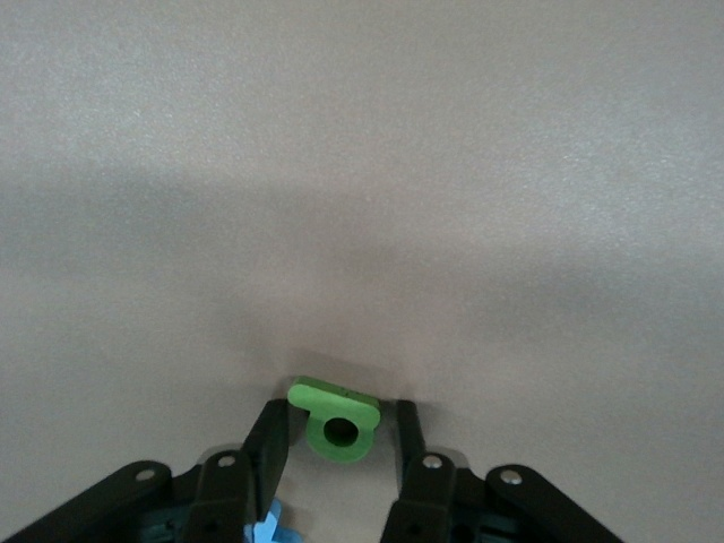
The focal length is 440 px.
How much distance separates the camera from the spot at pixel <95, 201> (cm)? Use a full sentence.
The spot at pixel <95, 201> has a depth from the camera of 14.6 centimetres.
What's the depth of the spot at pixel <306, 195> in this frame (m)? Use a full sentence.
The spot at pixel <306, 195> is at a depth of 0.143 metres.
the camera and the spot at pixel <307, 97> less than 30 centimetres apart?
yes
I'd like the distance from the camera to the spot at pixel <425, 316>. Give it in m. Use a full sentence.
The spot at pixel <425, 316> lies at roughly 0.148 metres from the camera.
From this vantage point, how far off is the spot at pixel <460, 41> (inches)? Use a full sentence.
The range from the camera to the spot at pixel <460, 41> is 5.3 inches.
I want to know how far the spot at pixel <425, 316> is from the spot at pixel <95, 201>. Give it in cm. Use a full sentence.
Measured in 3D, the distance from the spot at pixel <425, 316> to the spot at pixel <95, 201> is 11.7 centimetres.
